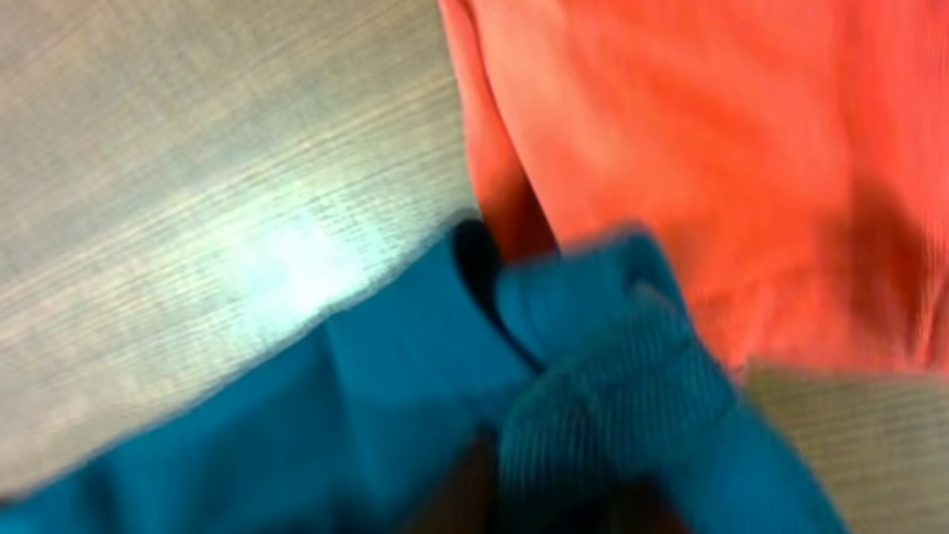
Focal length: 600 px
Q: Does the blue cloth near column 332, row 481 appear on the left or right relative to the tool tip? Tell me briefly.
A: left
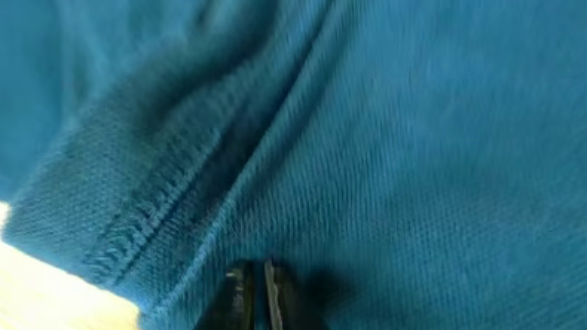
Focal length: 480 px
Q: Does the blue fabric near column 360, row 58 appear on the left or right relative to the tool tip? Tell me briefly.
A: right
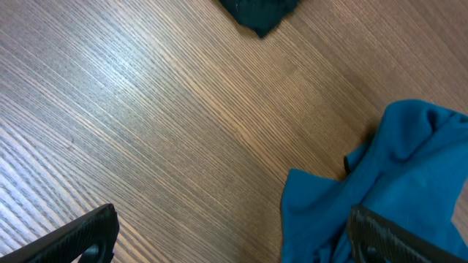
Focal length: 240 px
Q: Does the black garment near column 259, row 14 appear on the left or right relative to the tool tip? Tell me briefly.
A: right
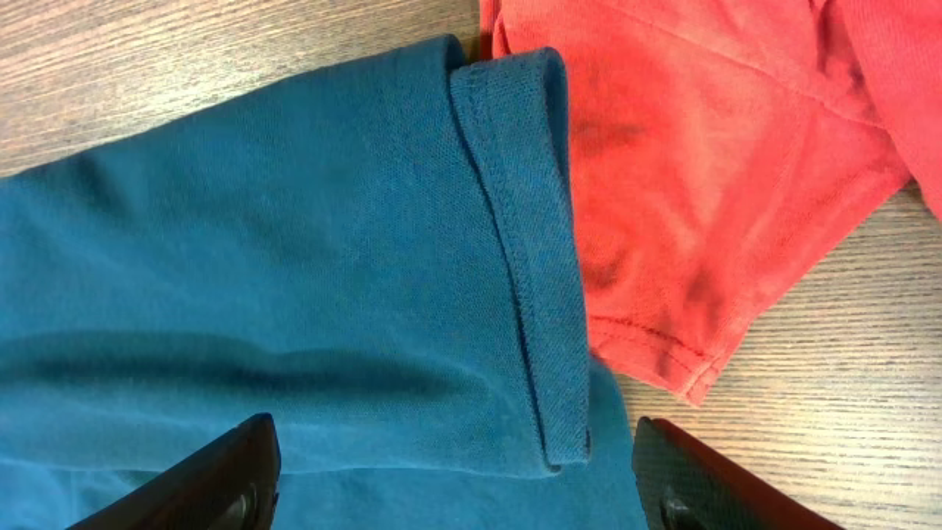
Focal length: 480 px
Q: Does the blue cloth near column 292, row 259 appear on the left or right relative to the tool tip? Tell me briefly.
A: left
